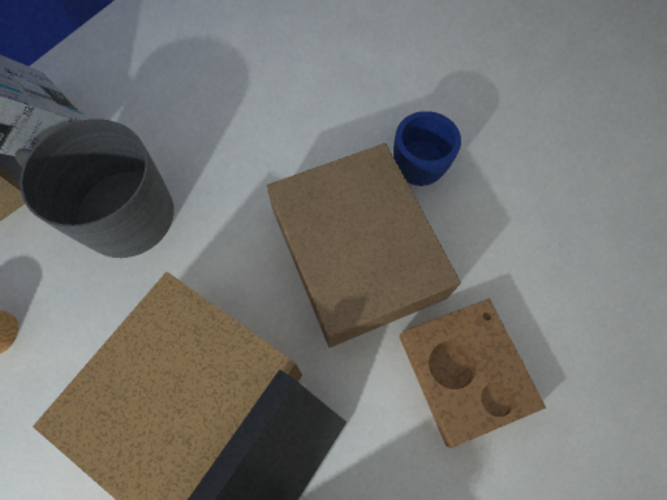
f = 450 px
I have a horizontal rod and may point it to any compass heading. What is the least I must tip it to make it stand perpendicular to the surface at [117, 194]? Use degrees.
Approximately 90°.
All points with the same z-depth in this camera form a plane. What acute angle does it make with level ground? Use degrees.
Approximately 21°.
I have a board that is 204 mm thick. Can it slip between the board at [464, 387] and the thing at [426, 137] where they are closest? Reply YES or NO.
NO.
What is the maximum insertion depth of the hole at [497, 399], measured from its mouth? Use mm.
Approximately 6 mm.
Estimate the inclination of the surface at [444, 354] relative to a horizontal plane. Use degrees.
Approximately 0°.
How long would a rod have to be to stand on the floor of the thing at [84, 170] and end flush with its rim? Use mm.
Approximately 60 mm.
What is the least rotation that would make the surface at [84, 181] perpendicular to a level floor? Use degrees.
Approximately 5°.
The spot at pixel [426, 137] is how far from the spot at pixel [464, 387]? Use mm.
Approximately 197 mm.
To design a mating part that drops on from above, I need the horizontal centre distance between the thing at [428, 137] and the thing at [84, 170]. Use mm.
Approximately 238 mm.
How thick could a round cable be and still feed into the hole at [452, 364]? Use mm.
Approximately 31 mm.
